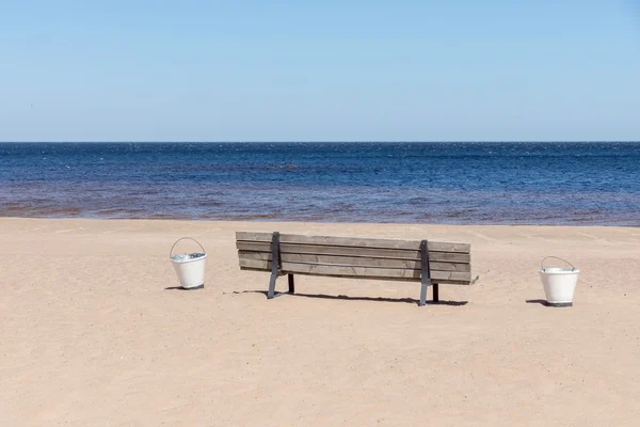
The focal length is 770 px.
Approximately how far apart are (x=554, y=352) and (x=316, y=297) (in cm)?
340

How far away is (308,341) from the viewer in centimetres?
722

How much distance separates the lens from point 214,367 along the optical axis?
643 centimetres

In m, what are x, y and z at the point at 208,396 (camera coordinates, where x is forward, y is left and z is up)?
(5.75, 0.84, -1.38)

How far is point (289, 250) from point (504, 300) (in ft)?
8.82

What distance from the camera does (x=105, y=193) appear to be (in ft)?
118

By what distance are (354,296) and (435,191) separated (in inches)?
1115

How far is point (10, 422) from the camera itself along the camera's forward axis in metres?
5.30

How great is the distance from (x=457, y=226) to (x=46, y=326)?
13.0 m

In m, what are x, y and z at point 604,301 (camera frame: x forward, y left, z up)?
(9.24, -3.43, -1.06)

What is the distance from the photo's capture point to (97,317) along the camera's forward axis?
827 cm

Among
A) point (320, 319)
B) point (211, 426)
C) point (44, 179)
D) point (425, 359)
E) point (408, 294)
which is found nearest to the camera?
point (211, 426)

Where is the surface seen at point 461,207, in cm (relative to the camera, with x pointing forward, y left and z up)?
(2827, -522, 22)

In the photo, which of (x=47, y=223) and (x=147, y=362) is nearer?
(x=147, y=362)

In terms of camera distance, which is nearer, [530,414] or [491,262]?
[530,414]

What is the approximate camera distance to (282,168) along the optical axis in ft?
219

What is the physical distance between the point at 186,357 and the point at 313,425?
6.43 ft

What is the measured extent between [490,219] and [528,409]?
751 inches

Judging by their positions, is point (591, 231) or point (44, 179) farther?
point (44, 179)

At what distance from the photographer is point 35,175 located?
176 feet

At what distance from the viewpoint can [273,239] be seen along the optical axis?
8.99 metres

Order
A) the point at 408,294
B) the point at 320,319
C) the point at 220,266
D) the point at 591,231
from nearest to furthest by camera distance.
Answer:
the point at 320,319, the point at 408,294, the point at 220,266, the point at 591,231

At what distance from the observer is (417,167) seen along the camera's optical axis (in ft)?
231
